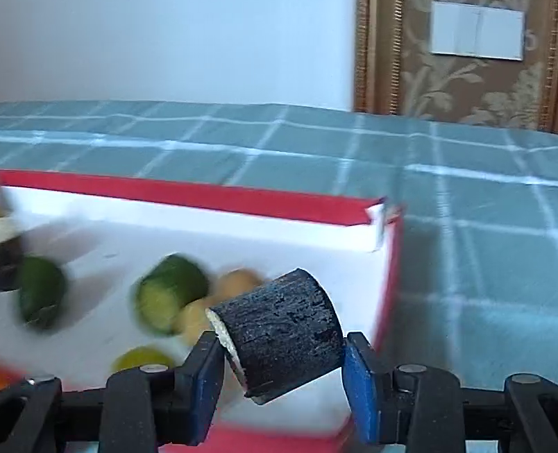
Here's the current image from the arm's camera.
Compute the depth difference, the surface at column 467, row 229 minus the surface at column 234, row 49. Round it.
approx. -0.51m
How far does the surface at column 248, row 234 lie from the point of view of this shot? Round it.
approx. 0.34m
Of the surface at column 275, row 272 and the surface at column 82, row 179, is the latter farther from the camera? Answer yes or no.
yes
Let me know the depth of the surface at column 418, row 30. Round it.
approx. 0.77m
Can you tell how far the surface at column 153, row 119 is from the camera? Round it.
approx. 0.61m
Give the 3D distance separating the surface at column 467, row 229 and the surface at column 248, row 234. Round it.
approx. 0.16m
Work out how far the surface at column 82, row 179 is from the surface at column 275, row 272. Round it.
approx. 0.17m
